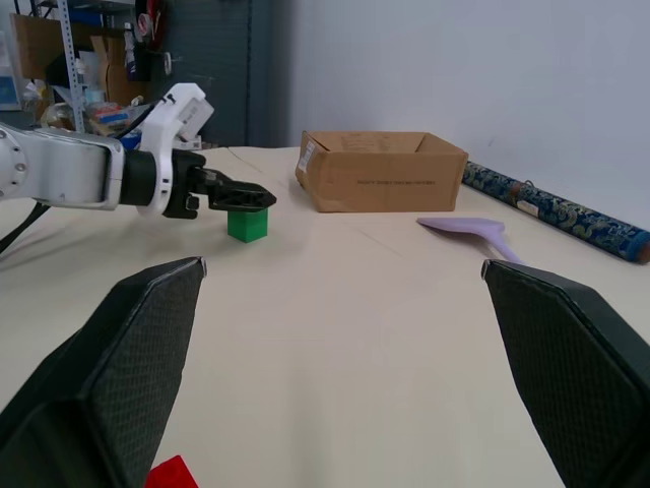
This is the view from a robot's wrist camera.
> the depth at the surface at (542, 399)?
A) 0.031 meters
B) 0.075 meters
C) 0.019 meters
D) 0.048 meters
B
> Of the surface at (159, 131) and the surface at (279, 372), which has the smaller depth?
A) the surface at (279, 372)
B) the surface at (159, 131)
A
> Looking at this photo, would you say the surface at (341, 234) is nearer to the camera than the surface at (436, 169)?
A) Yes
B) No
A
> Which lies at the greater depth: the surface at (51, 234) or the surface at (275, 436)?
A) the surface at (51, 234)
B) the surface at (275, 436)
A
